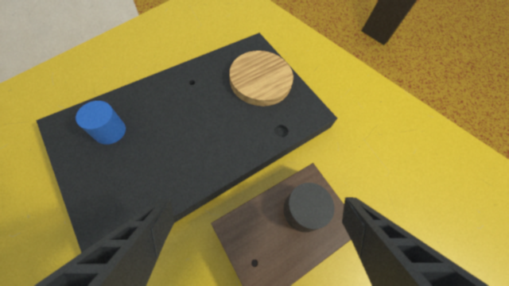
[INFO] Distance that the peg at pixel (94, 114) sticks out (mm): 22
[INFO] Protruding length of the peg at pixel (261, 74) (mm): 8
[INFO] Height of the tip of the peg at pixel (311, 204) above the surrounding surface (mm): 18
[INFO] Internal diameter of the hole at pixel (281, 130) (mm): 11
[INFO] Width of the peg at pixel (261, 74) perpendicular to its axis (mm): 53
